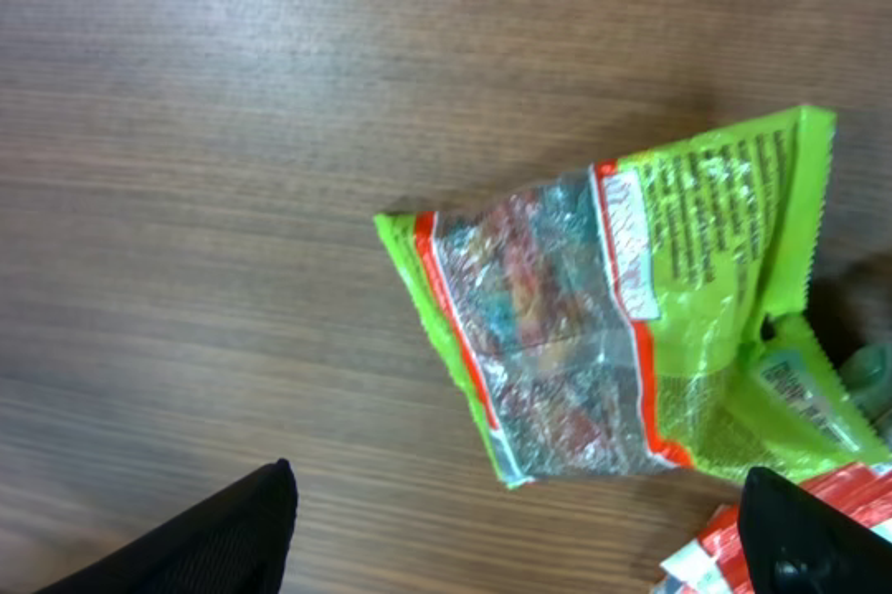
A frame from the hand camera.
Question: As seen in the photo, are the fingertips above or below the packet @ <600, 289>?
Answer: below

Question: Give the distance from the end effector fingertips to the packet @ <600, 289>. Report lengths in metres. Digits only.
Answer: 0.101

